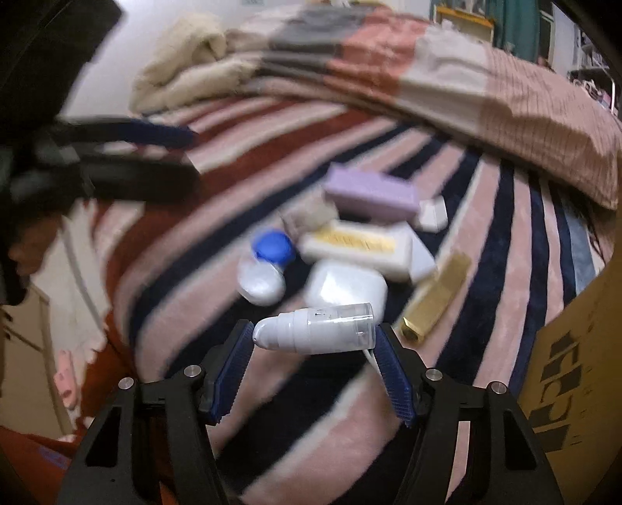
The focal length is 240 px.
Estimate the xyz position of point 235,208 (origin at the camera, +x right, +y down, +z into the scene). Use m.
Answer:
(-0.075, -0.057, 0.227)

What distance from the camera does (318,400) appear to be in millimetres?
128

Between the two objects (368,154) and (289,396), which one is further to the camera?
(368,154)

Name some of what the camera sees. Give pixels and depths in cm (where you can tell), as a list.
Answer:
- yellow label [356, 243]: 17.7 cm
- rounded white earbud case [344, 284]: 15.8 cm
- open brown cardboard box [579, 350]
- clear cap [315, 330]
- lilac rectangular box [371, 190]: 20.0 cm
- gold rectangular tube [435, 295]: 15.4 cm

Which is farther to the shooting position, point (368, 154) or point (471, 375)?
point (368, 154)

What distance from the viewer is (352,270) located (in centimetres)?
16.5

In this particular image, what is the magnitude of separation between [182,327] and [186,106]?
65.6 centimetres

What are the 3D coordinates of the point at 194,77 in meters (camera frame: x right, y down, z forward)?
(-0.305, -0.496, 0.429)

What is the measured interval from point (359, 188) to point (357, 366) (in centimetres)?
14.6

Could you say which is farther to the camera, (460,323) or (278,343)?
(460,323)

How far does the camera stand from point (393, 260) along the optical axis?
0.16m

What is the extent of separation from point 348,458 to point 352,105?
54.6 cm

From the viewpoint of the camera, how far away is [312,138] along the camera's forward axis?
1.044 ft

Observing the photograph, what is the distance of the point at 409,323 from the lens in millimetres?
145

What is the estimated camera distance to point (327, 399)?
0.13 meters

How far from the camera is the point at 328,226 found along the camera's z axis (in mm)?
188

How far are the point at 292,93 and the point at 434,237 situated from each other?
460 millimetres

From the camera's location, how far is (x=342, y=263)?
0.566ft
